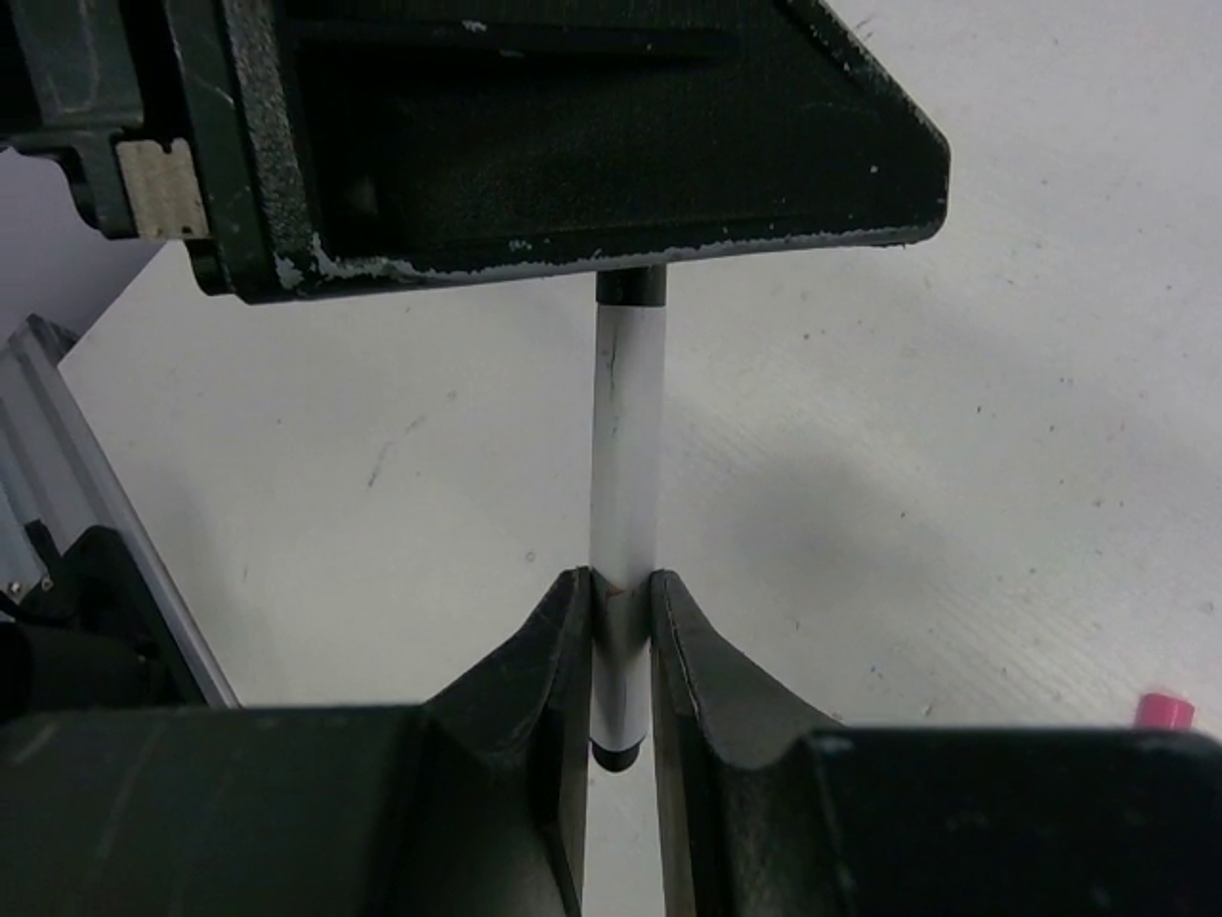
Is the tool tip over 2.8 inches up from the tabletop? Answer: Yes.
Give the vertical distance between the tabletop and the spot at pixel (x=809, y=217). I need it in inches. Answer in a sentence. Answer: Measured up from the tabletop, the spot at pixel (x=809, y=217) is at 7.6 inches.
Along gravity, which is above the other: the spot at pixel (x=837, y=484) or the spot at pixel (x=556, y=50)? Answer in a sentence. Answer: Of the spot at pixel (x=837, y=484) and the spot at pixel (x=556, y=50), the spot at pixel (x=556, y=50) is higher.
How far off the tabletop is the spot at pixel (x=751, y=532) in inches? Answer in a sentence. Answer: Relative to the tabletop, the height of the spot at pixel (x=751, y=532) is 0.0 inches.
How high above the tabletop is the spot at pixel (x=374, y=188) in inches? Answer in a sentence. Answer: Measured up from the tabletop, the spot at pixel (x=374, y=188) is at 8.7 inches.
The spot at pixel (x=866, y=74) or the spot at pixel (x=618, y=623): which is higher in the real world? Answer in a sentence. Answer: The one that's higher is the spot at pixel (x=866, y=74).
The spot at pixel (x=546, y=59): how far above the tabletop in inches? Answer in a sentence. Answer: The spot at pixel (x=546, y=59) is 8.7 inches above the tabletop.
